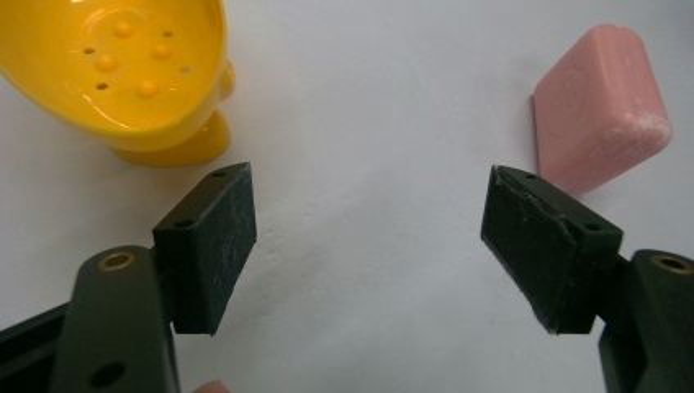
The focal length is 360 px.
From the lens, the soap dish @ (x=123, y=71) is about 6 inches away.
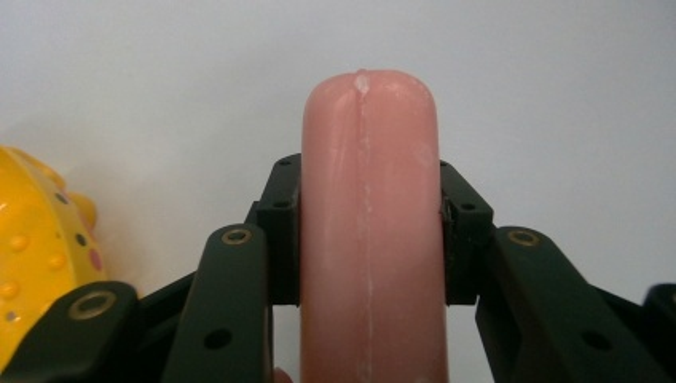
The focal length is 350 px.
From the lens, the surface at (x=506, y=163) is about 8 inches away.
